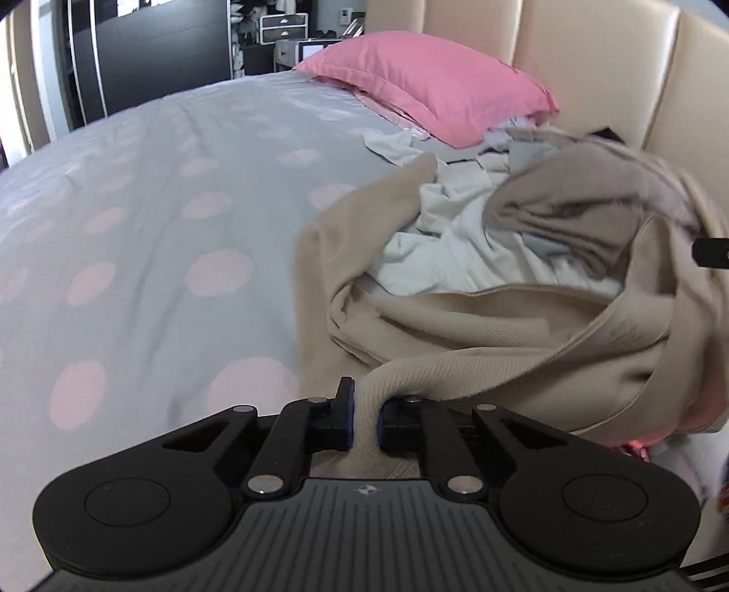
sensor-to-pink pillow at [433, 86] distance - 24.1 inches.
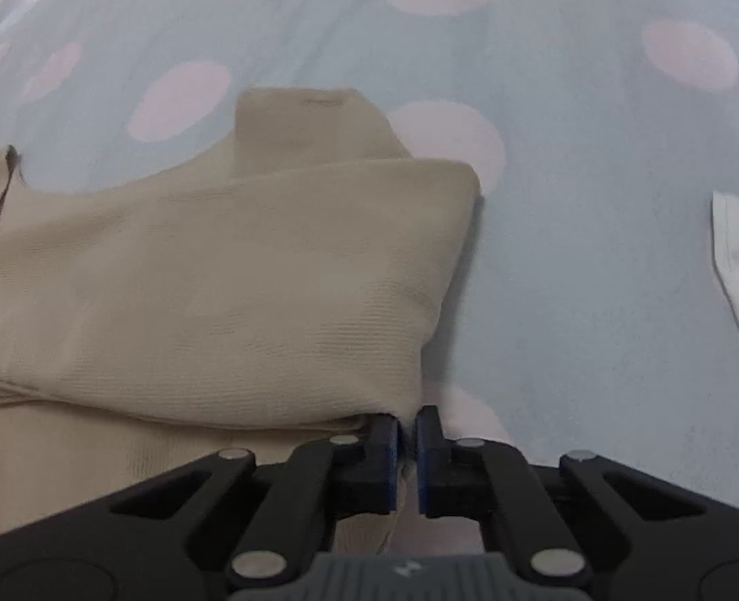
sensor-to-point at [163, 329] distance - 7.5 inches.
